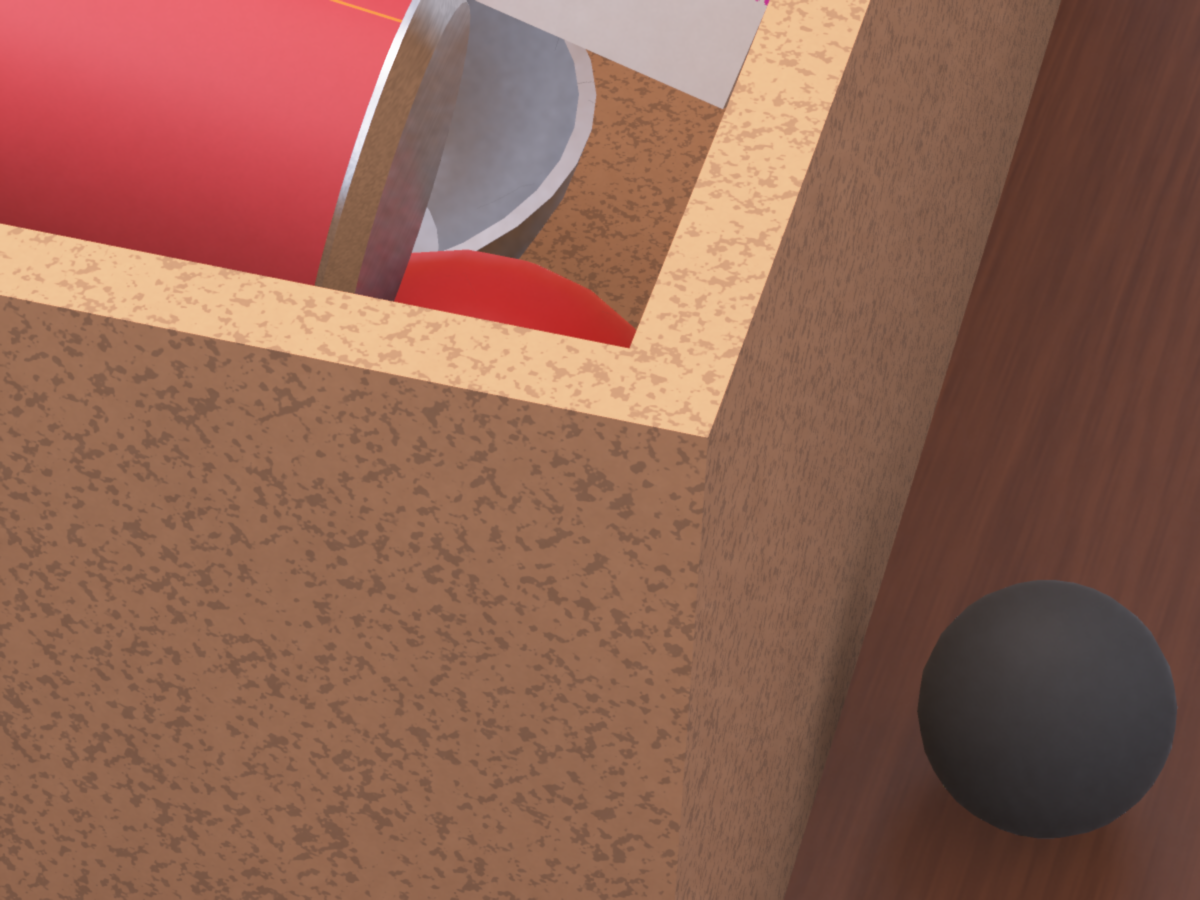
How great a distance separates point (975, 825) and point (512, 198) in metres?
0.15

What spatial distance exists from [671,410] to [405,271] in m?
0.17

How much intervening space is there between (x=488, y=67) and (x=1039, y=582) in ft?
0.55

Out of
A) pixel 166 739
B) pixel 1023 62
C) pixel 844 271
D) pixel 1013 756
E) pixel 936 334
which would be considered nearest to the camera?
pixel 166 739

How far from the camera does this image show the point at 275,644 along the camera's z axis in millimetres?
481

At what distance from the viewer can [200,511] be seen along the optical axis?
0.47 m

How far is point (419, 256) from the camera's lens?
24.29 inches

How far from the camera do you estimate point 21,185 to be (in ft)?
1.79

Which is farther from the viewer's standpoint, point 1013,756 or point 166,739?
point 1013,756

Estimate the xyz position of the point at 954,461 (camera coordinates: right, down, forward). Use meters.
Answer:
(0.061, 0.002, 0.695)

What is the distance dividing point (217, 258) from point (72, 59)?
0.03 m

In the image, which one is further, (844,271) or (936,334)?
(936,334)

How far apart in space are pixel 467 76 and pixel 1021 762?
0.635 ft

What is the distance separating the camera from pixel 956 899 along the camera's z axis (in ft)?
2.03

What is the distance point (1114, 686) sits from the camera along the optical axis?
60.5cm

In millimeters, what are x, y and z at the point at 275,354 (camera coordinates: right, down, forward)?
(-36, -11, 450)

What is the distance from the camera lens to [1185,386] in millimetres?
712

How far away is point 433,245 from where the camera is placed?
0.72 metres

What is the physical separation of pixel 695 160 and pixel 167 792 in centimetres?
27.5

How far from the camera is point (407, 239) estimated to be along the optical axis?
1.933ft

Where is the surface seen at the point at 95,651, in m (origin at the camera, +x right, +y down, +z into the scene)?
(-0.061, 0.024, 0.490)

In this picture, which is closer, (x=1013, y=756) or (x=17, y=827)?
(x=17, y=827)

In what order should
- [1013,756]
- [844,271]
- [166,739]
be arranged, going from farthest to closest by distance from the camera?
1. [1013,756]
2. [844,271]
3. [166,739]
